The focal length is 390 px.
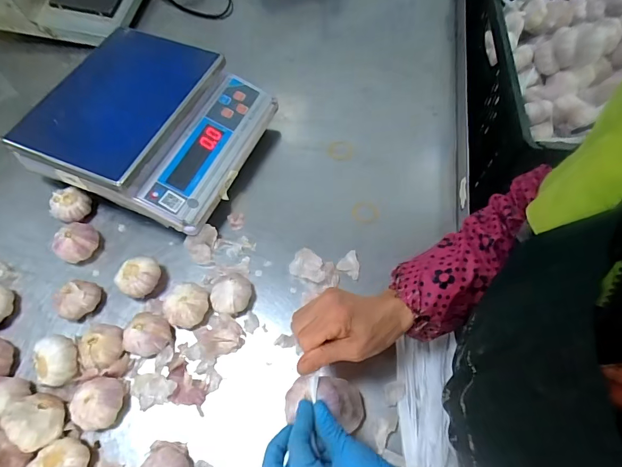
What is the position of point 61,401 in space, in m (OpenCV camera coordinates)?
(-0.304, 0.205, 0.474)

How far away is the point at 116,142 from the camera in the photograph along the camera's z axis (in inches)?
22.94

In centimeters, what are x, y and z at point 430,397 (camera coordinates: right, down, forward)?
(14.7, 20.1, 47.7)

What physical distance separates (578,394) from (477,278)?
9.62 inches

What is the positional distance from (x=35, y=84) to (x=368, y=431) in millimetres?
846

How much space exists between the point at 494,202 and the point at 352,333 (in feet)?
0.750

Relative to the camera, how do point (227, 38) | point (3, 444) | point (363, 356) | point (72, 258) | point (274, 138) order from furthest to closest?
point (227, 38) → point (274, 138) → point (72, 258) → point (3, 444) → point (363, 356)

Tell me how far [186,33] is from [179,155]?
0.582 m

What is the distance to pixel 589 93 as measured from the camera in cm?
75.6

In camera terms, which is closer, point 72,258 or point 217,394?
point 217,394

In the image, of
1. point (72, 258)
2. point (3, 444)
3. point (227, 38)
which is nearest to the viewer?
point (3, 444)

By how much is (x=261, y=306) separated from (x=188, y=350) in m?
0.111

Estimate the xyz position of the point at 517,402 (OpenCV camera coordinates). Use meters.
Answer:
(0.116, 0.095, 0.219)

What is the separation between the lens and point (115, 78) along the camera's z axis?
617 millimetres

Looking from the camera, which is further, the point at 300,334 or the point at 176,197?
the point at 176,197

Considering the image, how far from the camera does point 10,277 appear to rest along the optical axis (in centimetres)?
57.8

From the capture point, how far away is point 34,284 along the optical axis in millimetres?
573

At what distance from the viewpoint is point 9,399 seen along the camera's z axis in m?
0.461

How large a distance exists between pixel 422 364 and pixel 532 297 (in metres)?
0.268

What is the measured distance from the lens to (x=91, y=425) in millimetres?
456

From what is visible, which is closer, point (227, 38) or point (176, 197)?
point (176, 197)

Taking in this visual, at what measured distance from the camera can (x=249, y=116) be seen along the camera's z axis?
63.9 cm

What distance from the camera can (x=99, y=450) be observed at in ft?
1.528
